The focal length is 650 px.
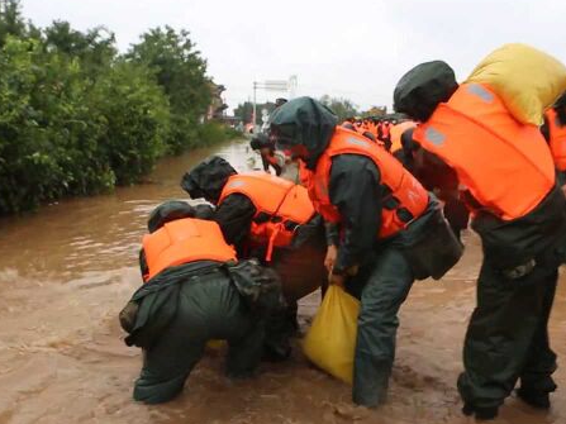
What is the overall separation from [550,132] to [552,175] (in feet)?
9.13

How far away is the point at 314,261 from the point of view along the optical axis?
4116 millimetres

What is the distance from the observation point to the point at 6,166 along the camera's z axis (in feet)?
30.0

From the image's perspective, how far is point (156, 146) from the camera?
16193mm

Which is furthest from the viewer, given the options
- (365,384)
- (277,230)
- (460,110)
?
(277,230)

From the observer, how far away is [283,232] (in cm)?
402

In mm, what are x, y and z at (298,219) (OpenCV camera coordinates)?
(95, 47, 4027)

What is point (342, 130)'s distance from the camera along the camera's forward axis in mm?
3419

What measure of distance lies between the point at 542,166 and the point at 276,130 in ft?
4.32

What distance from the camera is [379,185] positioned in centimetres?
329

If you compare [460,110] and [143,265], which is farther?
[143,265]

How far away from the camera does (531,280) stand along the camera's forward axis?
2918mm

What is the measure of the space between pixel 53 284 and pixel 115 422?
9.99 ft

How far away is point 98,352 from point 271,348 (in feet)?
3.92

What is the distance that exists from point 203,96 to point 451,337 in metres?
33.1

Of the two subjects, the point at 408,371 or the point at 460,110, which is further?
the point at 408,371

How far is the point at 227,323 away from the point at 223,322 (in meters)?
0.02

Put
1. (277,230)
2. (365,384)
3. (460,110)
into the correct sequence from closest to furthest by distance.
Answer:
1. (460,110)
2. (365,384)
3. (277,230)

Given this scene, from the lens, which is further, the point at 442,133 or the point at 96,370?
the point at 96,370

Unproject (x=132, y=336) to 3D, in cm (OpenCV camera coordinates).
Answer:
(-78, 64, 334)

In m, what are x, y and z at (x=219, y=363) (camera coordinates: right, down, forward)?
(-0.40, 0.96, 4.09)

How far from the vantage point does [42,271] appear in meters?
6.56

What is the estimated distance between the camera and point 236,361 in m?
3.81
